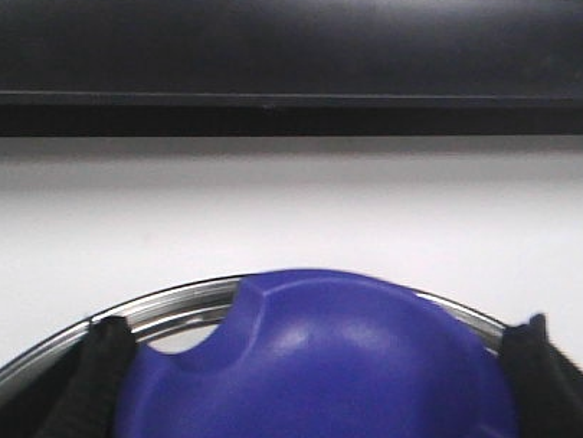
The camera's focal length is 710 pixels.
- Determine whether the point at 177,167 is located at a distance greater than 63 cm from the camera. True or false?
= false
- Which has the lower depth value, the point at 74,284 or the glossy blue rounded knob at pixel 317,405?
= glossy blue rounded knob at pixel 317,405
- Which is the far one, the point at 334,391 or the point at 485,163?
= point at 485,163
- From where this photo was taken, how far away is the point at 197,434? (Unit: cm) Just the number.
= 10.5
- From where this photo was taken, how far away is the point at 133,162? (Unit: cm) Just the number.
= 41.1
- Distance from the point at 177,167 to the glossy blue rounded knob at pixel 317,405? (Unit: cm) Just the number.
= 31.9
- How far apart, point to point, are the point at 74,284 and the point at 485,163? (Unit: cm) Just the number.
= 26.5
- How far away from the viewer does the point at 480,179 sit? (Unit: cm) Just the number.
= 45.9
